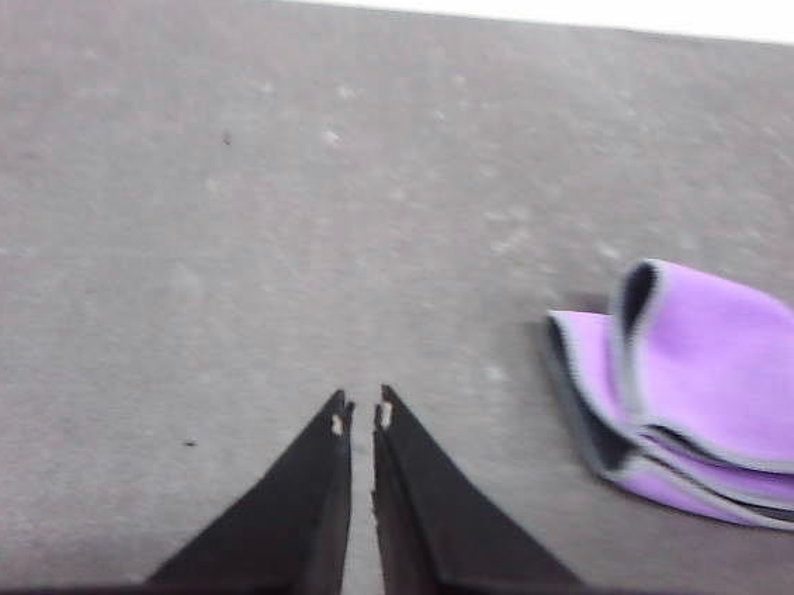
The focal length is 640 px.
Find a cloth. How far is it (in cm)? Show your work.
Position in the image: (696, 391)
Edge pixels: (670, 263), (670, 507)
Span in the image = 507 - 263 = 244 px
True span ≈ 11.9 cm
Depth = focal length * true span / span in the image = 640 * 11.9 / 244 = 31.2 cm
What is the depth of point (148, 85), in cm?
51.0
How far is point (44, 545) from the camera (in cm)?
23.8
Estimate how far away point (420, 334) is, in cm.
34.5
